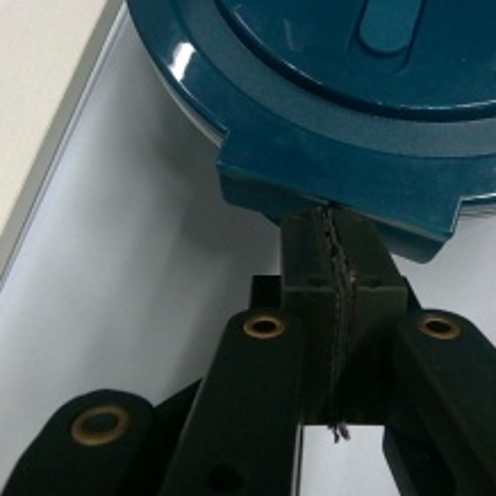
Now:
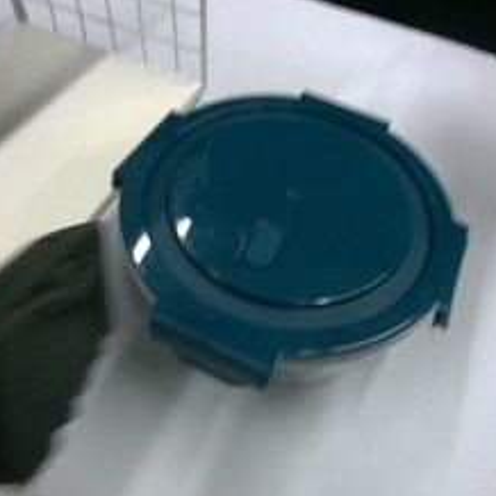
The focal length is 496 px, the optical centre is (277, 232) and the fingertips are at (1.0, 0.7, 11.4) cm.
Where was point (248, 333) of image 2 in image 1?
[392, 176]
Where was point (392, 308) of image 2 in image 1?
out of view
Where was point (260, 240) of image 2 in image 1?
[382, 5]
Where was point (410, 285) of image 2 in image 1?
out of view
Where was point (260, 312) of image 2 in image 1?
[403, 135]
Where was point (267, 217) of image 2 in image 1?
out of view
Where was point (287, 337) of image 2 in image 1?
[461, 174]
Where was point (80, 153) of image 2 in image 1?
out of view
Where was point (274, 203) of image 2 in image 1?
out of view
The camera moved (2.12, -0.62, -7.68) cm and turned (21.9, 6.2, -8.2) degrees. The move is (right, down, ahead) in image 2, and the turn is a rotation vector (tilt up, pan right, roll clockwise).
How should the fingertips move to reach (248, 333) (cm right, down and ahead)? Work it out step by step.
In image 1: (392, 176)
Lens distortion: small
With the camera's turn undone = (392, 176) rotated by (-21.9, -6.2, 8.2) degrees = (332, 382)
Parallax in x = 332 - 248 = 84 px
Pixels from centre = 332 - 277 = 55 px
Depth = (focal length × move right - pixels from centre × move ahead) / parallax = (496 × 2.12 - 55 × (-7.68)) / 84 = (1051.52 - (-422.4)) / 84 = 1473.92 / 84 = 17.5 cm
Right of the camera = (x - centre x) × depth / focal length = (248 - 277) × 17.5 / 496 = -1.0 cm
Down from the camera = (y - centre y) × depth / focal length = (333 - 232) × 17.5 / 496 = 3.6 cm
From the fingertips = (right, down, depth) - fingertips = (-1.0, 3.6, 17.5) - (1.0, 0.7, 11.4) = (-2.0, 2.9, 6.1) cm
Between the fingers? no
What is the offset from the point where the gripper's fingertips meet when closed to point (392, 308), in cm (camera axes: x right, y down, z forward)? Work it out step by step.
In image 1: out of view, so can't triangulate
Estimated depth ≈ 19.0 cm
Right of the camera = (x - centre x) × depth / focal length = (392 - 277) × 19.0 / 496 = 4.4 cm
Down from the camera = (y - centre y) × depth / focal length = (308 - 232) × 19.0 / 496 = 2.9 cm
From the fingertips = (right, down, depth) - fingertips = (4.4, 2.9, 19.0) - (1.0, 0.7, 11.4) = (3.4, 2.2, 7.6) cm
Between the fingers? no
